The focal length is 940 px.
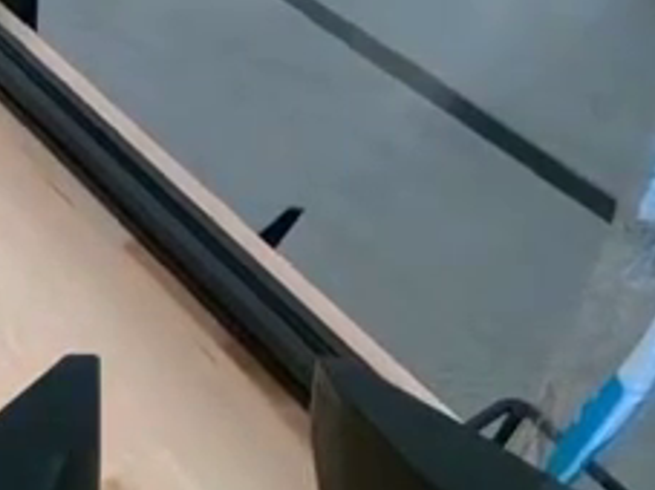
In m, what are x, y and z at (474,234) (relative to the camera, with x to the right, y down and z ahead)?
(0.249, -0.018, 1.769)

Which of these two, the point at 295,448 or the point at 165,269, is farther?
the point at 165,269

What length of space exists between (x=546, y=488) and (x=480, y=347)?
1.52 meters

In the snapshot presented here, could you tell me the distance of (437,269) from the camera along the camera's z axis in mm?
1683

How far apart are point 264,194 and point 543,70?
84.0 centimetres

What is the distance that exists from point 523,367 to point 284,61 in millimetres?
850

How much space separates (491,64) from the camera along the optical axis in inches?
86.82

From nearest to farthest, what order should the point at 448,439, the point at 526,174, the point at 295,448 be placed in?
the point at 448,439 → the point at 295,448 → the point at 526,174

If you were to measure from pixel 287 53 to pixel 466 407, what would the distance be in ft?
3.07

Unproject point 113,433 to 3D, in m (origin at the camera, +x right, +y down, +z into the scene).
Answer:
(-0.072, 0.064, 0.310)

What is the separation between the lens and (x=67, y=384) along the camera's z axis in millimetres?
92

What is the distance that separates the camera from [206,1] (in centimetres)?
215.0

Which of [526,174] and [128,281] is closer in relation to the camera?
[128,281]

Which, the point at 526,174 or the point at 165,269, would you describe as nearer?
the point at 165,269

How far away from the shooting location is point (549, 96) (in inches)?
85.16

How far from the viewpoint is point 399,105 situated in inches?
79.38

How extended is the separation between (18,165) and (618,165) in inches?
70.09

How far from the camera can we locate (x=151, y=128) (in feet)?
5.82

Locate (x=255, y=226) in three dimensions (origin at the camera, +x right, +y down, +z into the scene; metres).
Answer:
(-0.130, -0.033, 1.649)

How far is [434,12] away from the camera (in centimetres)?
232.7

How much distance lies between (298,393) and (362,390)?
0.823ft

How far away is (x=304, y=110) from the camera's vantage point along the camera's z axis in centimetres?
192.6

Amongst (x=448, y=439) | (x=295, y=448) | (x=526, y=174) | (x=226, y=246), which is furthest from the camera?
(x=526, y=174)
